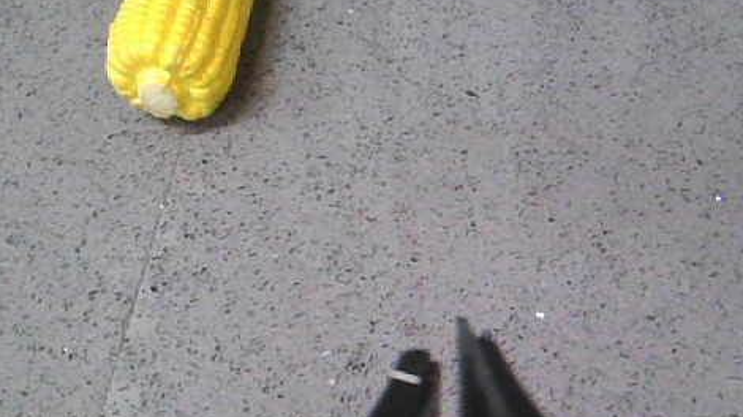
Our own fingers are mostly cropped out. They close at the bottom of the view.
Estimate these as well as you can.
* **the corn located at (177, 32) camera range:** 306 millimeters
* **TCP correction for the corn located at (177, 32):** left: 106 millimeters, up: 22 millimeters
